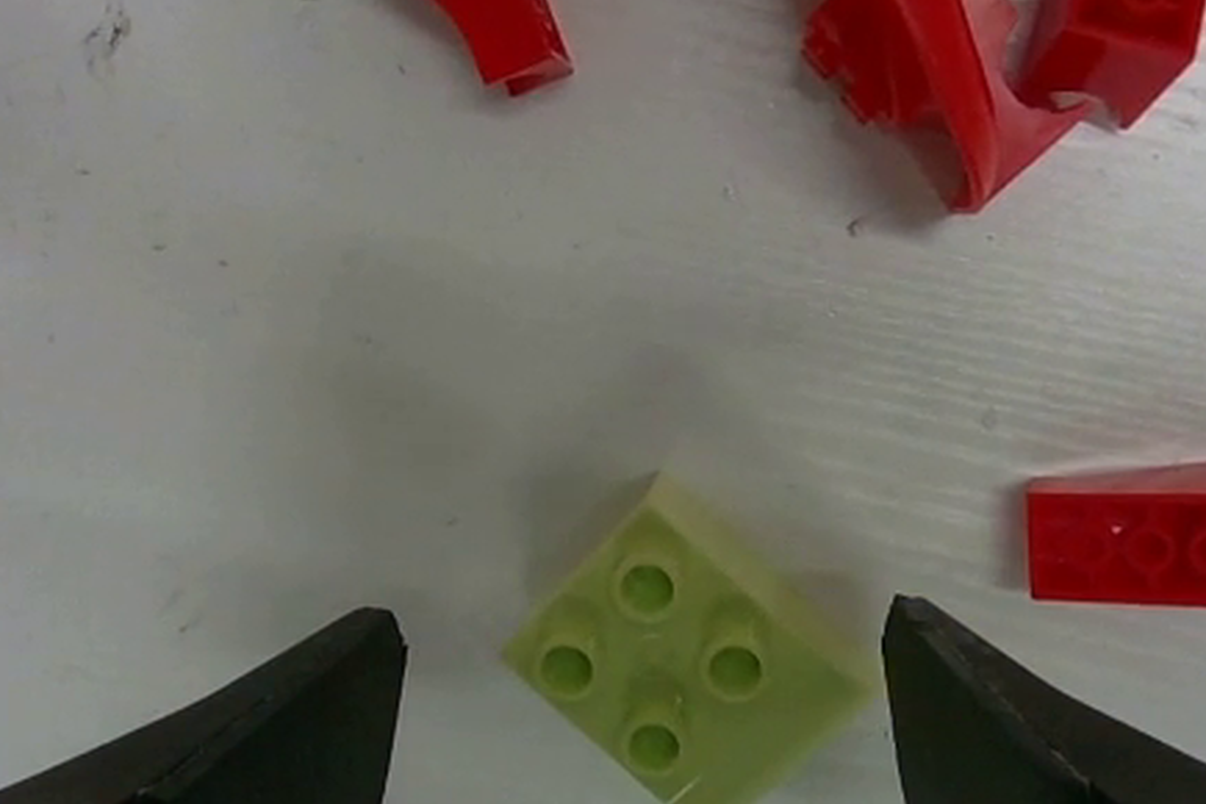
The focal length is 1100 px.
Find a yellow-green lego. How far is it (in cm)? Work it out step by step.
Location: (694, 669)
Endpoints: (583, 566), (800, 764)
Apparent span = √((800 − 583)² + (764 − 566)²) = 294 px
Real span ≈ 4.1 cm
Depth = focal length × real span ÷ apparent span = 1100 × 4.1 ÷ 294 = 15.3 cm
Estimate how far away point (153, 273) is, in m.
0.163
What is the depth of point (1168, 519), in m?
0.147
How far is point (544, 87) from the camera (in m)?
0.152
